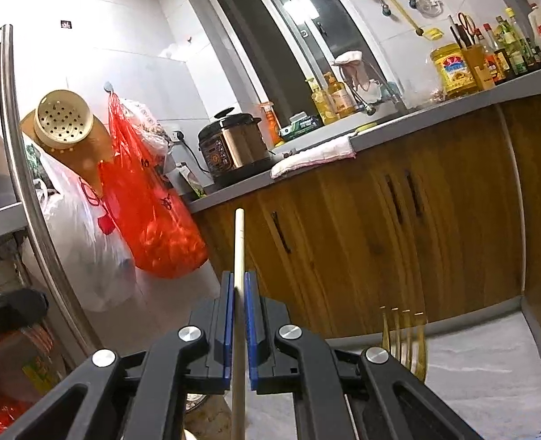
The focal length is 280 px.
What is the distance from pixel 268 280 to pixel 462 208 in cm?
73.9

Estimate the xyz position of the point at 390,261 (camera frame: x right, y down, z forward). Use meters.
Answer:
(0.393, 0.136, 0.833)

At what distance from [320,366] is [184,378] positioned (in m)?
0.037

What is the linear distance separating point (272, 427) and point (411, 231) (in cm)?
79.3

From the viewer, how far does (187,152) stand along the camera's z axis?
1166 millimetres

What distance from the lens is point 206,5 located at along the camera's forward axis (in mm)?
1358

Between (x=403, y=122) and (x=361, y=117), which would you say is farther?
(x=361, y=117)

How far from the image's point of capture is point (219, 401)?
67.9cm

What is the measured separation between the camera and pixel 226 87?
4.276 feet

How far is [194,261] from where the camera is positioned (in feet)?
2.837

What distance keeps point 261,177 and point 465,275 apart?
77.5cm

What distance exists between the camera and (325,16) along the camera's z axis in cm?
124.6

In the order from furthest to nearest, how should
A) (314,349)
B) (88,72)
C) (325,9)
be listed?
(325,9)
(88,72)
(314,349)

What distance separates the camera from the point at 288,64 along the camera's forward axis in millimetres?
1409

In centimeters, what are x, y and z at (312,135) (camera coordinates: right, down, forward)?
(22.2, -42.4, 134.3)

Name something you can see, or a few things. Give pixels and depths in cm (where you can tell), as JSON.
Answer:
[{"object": "metal rack post", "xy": [30, 188], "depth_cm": 29.7}, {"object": "wooden chopstick", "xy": [238, 323]}, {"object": "gold fork", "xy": [403, 340]}]

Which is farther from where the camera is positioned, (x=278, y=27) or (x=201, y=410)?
(x=278, y=27)

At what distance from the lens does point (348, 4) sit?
1.149 meters
